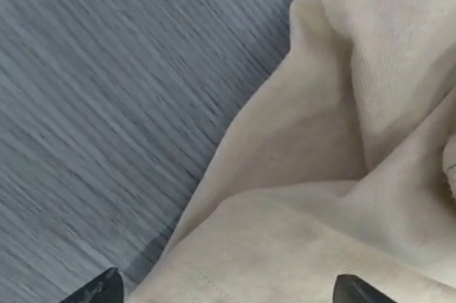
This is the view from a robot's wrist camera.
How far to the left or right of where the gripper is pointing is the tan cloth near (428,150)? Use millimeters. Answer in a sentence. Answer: The left/right displacement of the tan cloth near (428,150) relative to the tool tip is 56 mm right.
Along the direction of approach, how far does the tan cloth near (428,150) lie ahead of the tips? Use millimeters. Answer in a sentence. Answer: Ignoring sideways offset, the tan cloth near (428,150) is ahead of the fingertips along the tool axis by 25 mm.
